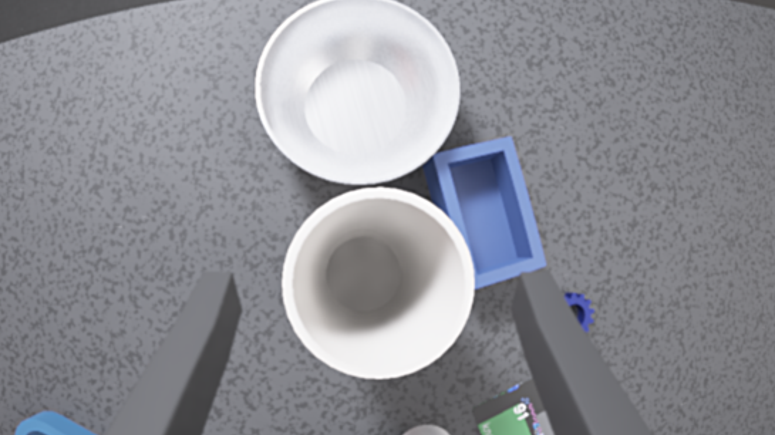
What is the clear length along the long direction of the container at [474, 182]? about 6.1 cm
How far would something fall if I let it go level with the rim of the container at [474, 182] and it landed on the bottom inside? about 2.3 cm
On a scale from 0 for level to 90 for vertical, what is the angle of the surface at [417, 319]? about 84°
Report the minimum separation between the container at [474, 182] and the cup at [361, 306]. about 2.2 cm
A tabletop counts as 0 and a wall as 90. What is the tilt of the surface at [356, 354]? about 84°
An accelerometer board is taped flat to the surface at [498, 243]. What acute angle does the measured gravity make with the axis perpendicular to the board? about 0°
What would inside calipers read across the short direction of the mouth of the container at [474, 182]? about 3.4 cm
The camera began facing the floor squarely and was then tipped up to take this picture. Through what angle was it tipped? about 8°
